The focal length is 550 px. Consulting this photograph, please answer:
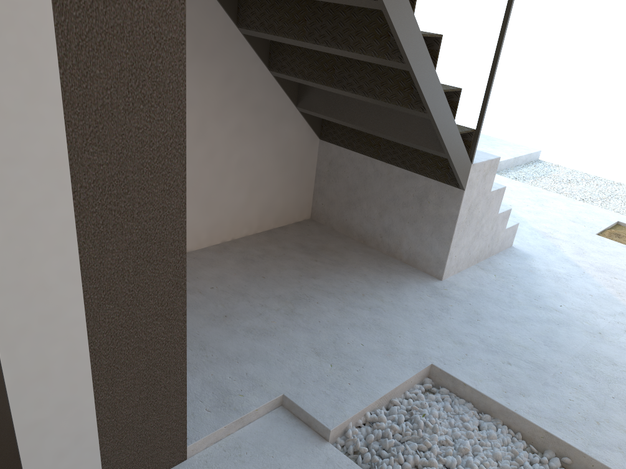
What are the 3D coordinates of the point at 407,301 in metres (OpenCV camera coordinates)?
(0.53, 0.38, 3.06)

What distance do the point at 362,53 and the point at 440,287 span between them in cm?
145

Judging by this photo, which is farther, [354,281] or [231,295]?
[354,281]

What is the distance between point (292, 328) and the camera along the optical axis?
2.69 metres

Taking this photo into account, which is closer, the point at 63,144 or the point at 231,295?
the point at 63,144

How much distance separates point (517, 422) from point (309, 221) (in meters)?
2.14

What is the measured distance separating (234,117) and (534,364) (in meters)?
2.10

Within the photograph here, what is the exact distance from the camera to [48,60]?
1.17 m

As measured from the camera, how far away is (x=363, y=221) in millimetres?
3699

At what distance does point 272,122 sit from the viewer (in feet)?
11.4

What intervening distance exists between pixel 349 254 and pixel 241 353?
4.25ft

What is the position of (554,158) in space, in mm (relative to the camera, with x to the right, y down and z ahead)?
(4323, -1358, 10023)

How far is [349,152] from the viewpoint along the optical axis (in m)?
3.66

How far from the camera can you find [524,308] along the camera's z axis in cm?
315

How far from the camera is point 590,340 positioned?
2893 mm

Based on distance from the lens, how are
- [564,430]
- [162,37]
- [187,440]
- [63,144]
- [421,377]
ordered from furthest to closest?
[421,377] > [564,430] > [187,440] > [162,37] > [63,144]

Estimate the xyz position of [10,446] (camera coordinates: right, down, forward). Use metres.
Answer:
(-0.16, 0.11, 0.29)

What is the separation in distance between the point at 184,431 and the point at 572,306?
7.97ft

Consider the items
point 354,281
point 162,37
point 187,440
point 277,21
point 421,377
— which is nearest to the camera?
point 162,37

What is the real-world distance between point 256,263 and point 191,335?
0.84 meters

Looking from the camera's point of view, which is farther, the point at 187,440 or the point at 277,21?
the point at 277,21

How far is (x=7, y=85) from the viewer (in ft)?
3.70

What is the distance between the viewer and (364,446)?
214 centimetres
